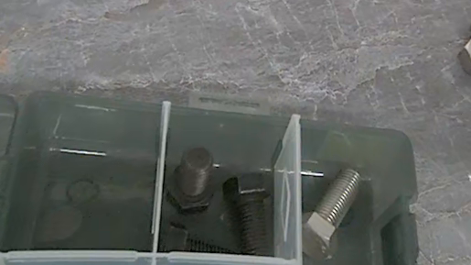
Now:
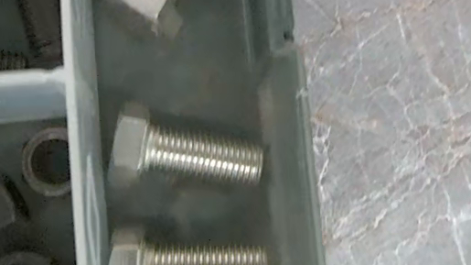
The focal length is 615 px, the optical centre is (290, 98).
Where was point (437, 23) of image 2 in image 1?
out of view
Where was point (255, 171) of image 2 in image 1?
out of view
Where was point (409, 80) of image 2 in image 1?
out of view
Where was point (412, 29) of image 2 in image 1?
out of view
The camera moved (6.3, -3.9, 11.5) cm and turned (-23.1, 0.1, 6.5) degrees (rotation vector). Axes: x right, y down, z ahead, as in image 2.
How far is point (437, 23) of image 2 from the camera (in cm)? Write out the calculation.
Same point in image 1: out of view, so can't triangulate
Depth by eye: about 24.9 cm
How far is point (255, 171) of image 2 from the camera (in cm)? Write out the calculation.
Same point in image 1: out of view, so can't triangulate
Depth by eye: about 20.8 cm
